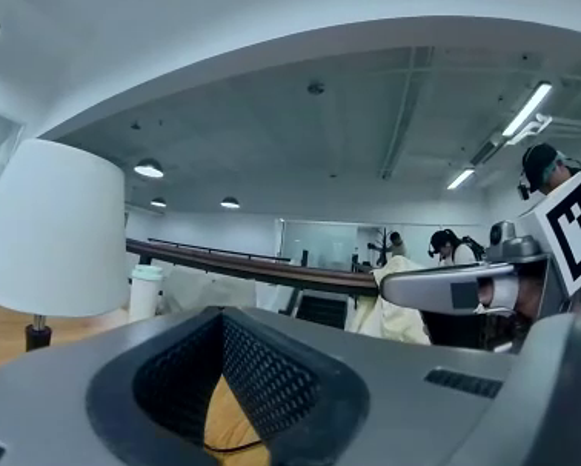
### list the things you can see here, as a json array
["lampshade", "cup with a lid", "ceiling lights", "people", "pale yellow cloth", "black and white marker", "grey gripper"]

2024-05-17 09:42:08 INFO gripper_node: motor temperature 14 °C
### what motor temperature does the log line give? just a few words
14 °C

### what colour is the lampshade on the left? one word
white

### Give the depth of the lamp near <45, 231> relative to the camera.
131 mm.

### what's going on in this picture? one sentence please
a wide-angle view from a gripper shows a bright indoor room with a lamp and a lidded cup on the left, and people wearing dark caps in the background on the right.

